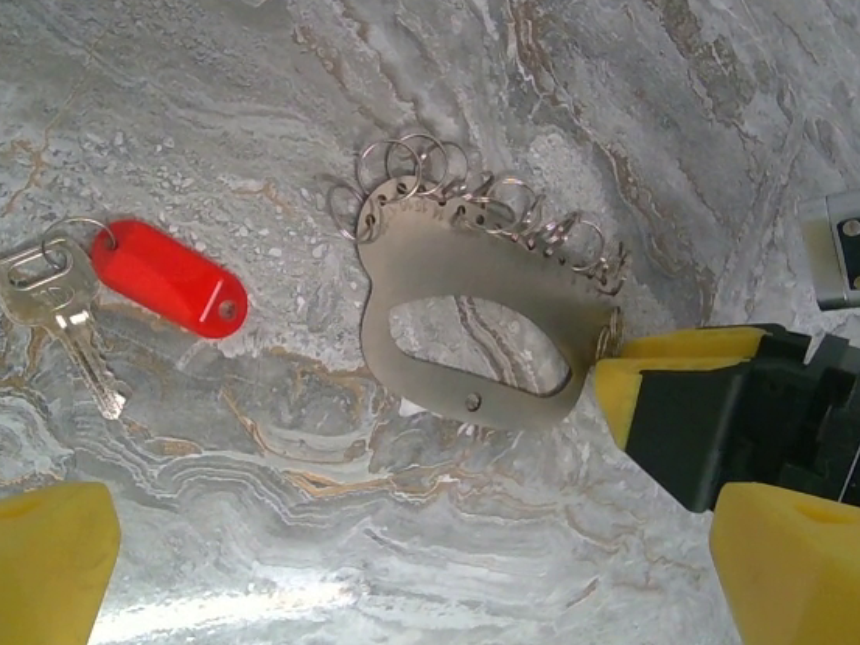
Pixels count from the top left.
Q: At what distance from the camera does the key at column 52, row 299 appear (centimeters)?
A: 16.7 centimeters.
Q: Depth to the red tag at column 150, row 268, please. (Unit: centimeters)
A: 17.6 centimeters.
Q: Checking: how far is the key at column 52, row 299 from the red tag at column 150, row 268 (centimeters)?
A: 2.7 centimeters.
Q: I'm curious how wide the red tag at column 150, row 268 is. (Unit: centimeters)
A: 2.1 centimeters.
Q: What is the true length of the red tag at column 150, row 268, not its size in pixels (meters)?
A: 0.048 meters.
